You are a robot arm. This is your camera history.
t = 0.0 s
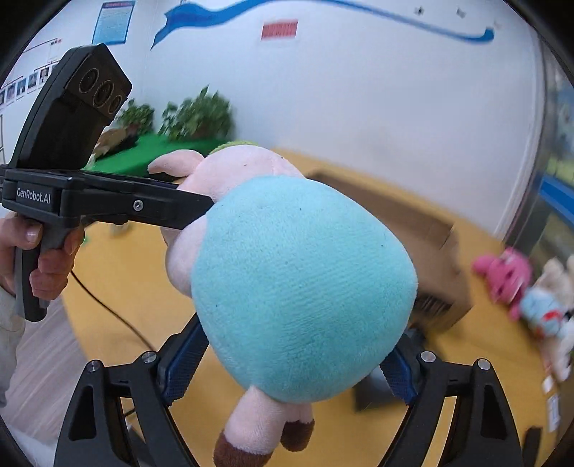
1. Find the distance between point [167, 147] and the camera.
1099mm
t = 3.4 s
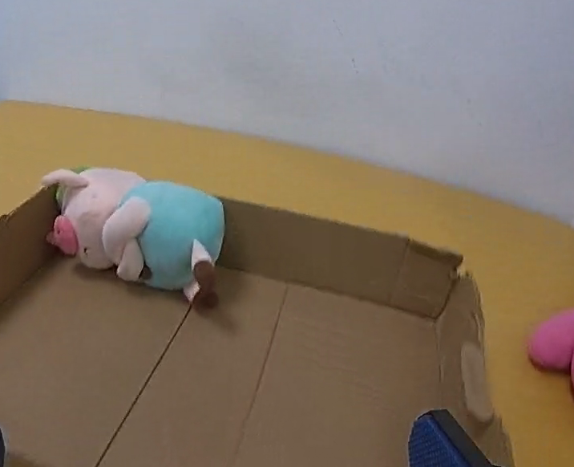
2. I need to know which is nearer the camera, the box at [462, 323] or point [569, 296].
The box at [462, 323]
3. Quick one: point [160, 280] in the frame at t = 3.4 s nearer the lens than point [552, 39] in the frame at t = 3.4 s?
Yes
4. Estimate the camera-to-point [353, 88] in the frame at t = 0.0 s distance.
809mm
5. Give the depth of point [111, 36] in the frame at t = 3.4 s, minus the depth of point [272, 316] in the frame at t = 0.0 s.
844mm
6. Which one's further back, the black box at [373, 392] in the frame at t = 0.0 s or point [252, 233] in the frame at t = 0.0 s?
The black box at [373, 392] in the frame at t = 0.0 s
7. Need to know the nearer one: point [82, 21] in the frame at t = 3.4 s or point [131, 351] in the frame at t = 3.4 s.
Point [131, 351] in the frame at t = 3.4 s
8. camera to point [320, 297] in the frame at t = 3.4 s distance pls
517mm
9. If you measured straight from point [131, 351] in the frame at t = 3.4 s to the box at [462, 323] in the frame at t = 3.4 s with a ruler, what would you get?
305mm
